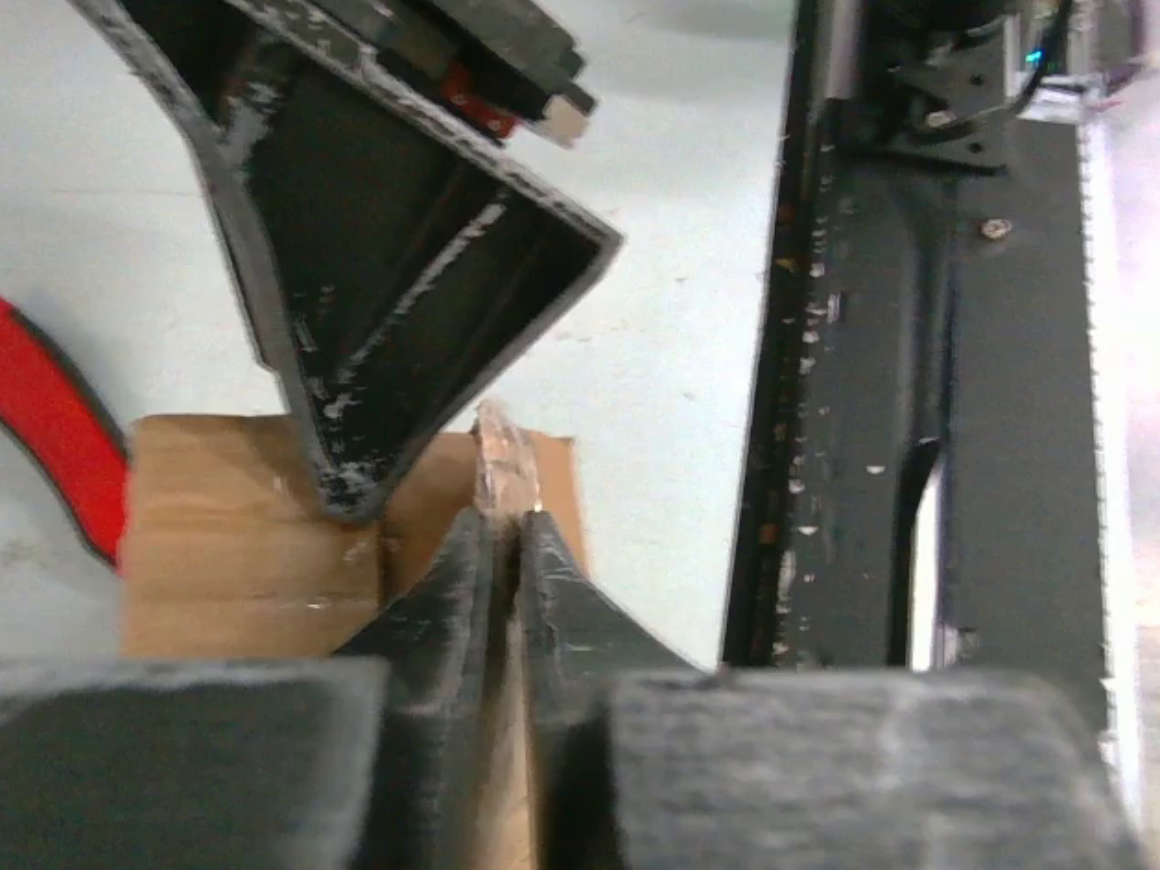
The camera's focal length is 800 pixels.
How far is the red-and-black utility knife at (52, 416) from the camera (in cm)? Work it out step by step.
Actual span ≈ 3.2 cm
Opposite edges: (20, 444), (87, 387)
Apparent span = √((87 - 20)² + (444 - 387)²) = 88 px
Distance from the camera = focal length × actual span / apparent span = 800 × 3.2 / 88 = 29.1 cm
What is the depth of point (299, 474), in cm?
16.3
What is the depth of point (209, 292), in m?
0.341
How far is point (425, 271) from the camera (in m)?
0.139
